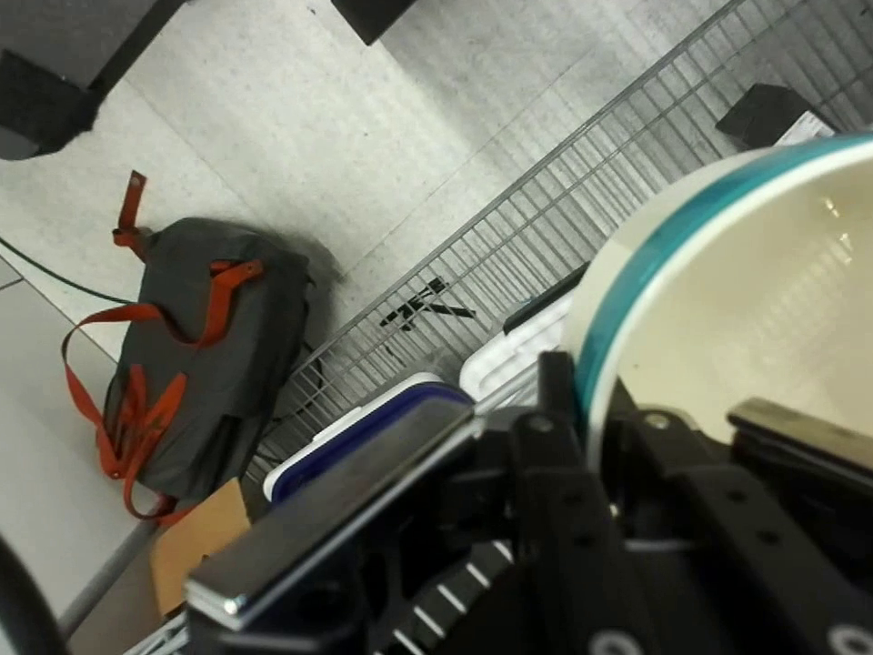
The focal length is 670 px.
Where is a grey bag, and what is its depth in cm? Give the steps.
Pixel: (230, 382)
Endpoints: (120, 479), (236, 223)
Size in the image = √((236 - 120)² + (479 - 223)²) = 281 px
Real size ≈ 38.2 cm
Depth = focal length · real size / size in the image = 670 · 38.2 / 281 = 91.1 cm
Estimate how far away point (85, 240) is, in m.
1.115
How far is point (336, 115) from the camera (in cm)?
96.5
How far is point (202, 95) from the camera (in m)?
0.985
